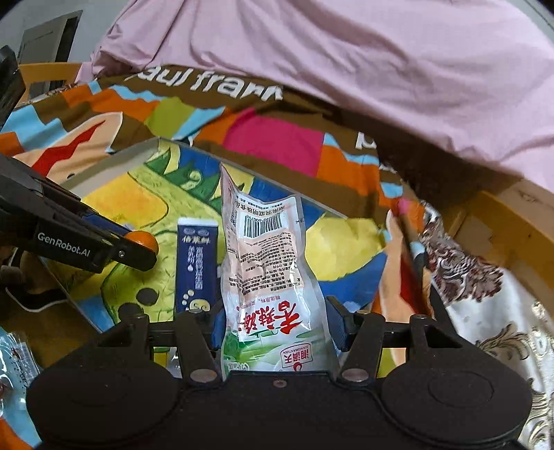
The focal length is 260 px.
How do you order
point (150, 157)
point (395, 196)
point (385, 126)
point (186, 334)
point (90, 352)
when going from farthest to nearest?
point (385, 126)
point (395, 196)
point (150, 157)
point (186, 334)
point (90, 352)

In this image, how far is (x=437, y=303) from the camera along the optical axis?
0.758 ft

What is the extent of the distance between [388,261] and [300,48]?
472 mm

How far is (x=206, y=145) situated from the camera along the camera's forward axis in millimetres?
353

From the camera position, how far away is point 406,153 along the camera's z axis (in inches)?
24.46

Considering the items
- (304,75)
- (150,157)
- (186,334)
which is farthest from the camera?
(304,75)

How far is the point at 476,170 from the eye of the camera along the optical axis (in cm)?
42.3

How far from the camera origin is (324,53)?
0.425m

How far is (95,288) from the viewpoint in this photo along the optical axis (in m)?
0.179

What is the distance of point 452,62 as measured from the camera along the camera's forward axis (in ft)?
1.032

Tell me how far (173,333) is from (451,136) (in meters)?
0.510

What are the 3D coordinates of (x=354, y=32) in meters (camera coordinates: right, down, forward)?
(0.148, -0.415, 0.382)

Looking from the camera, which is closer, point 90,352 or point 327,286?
point 90,352

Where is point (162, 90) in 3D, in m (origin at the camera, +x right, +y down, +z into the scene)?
(-0.228, -0.288, 0.404)

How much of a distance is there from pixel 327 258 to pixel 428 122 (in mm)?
343

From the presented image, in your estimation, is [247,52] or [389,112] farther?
[247,52]

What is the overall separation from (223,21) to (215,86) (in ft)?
0.973

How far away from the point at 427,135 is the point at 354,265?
320mm

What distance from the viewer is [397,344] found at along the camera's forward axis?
83mm

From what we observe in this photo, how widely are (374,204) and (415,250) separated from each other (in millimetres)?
91

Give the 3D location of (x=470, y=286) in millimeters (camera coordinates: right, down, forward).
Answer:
(229, 57, 246)

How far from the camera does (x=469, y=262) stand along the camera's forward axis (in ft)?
0.898

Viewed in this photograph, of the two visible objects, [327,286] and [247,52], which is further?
[247,52]
